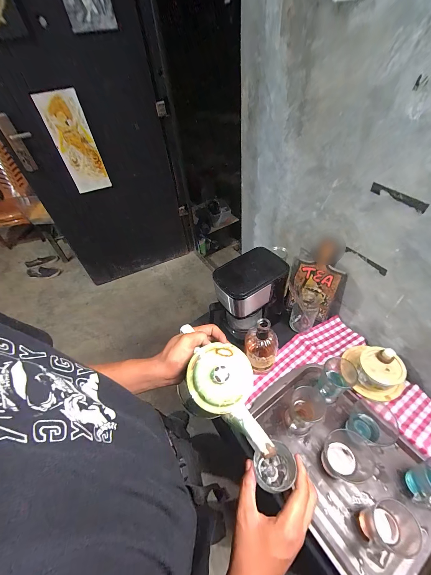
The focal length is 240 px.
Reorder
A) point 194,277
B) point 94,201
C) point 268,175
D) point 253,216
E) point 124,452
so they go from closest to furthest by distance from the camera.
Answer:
point 124,452
point 268,175
point 253,216
point 94,201
point 194,277

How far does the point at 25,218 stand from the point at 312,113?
2306mm

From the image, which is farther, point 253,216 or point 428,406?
point 253,216

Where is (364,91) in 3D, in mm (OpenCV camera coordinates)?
(307, -404, 500)

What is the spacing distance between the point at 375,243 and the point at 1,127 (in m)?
1.53

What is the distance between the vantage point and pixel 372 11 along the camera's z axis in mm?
444

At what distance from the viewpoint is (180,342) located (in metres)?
0.37

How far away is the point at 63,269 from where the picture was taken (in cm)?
210.7

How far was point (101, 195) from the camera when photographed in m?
1.54

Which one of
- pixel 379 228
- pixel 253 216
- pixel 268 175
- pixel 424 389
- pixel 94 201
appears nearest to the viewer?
pixel 379 228

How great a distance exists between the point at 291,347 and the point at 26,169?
1526 mm

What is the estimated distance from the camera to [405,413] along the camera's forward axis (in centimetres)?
63.7

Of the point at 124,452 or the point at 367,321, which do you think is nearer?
the point at 124,452

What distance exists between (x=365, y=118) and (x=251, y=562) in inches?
29.95

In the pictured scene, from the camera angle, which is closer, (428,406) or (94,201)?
(428,406)

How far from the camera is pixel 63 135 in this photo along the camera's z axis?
1.20m

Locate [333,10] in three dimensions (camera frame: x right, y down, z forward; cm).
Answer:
(23.5, -55.0, 48.3)

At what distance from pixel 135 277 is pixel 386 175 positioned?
1894mm

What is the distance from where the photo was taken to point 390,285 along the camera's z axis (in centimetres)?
63.2

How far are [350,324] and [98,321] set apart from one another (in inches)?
65.40

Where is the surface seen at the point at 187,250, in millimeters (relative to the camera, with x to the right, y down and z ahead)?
(-264, -347, 2274)

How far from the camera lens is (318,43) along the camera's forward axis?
539 millimetres

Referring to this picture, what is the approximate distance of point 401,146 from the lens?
48.2 cm
